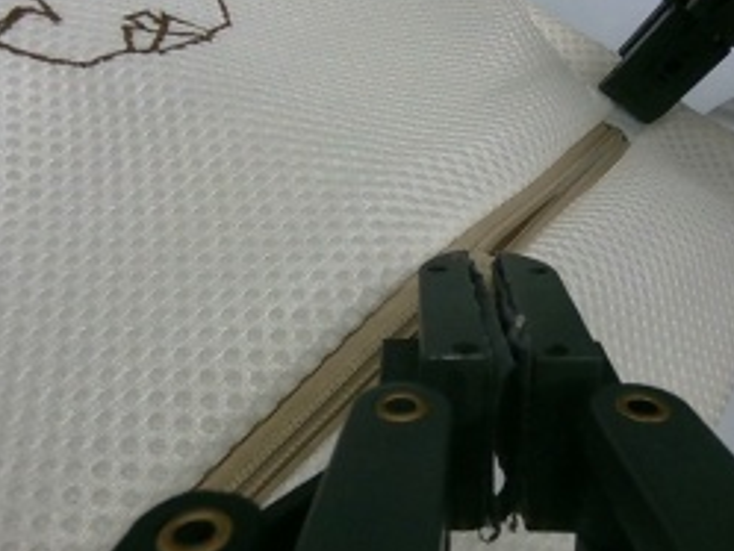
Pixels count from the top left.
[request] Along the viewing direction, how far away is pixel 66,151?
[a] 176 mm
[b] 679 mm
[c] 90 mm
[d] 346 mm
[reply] [a]
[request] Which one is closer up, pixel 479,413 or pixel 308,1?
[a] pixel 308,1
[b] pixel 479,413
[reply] [b]
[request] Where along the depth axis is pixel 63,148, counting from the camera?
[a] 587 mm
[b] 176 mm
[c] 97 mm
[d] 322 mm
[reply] [b]
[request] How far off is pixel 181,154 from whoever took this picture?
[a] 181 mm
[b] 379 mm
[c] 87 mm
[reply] [a]
